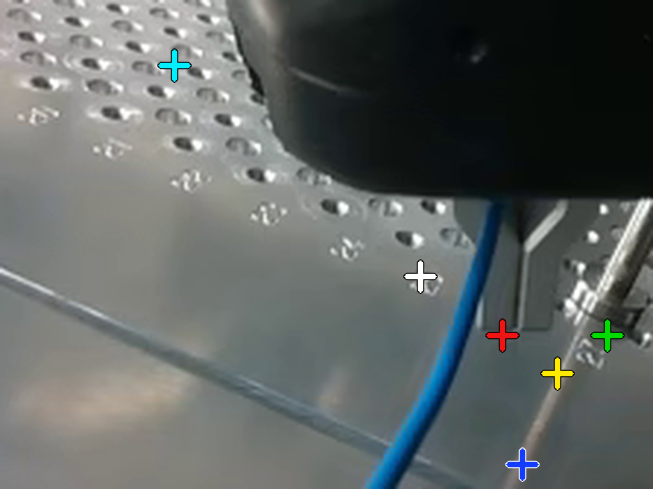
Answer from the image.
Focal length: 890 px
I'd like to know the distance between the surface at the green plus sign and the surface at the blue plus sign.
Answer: Roughly 0.054 m in a straight line.
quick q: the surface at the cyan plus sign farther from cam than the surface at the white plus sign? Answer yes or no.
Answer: Yes
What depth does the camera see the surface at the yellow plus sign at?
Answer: Its depth is about 0.182 m.
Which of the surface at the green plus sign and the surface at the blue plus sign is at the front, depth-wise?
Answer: The surface at the blue plus sign, by the look of it.
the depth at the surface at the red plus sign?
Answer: It's 0.188 m away.
